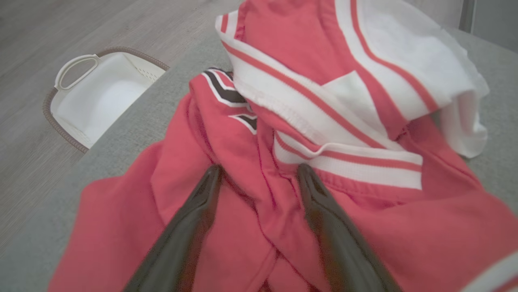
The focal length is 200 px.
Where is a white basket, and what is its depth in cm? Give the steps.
Position in the image: (97, 97)
Edges: (59, 124), (129, 53)
Apparent size = √((129 - 59)² + (124 - 53)²) = 100 px
Physical size ≈ 22.0 cm
Distance = focal length × physical size / apparent size = 200 × 22.0 / 100 = 44.0 cm
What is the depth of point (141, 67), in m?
0.459
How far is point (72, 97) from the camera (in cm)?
44.6
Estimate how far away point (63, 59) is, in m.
0.669
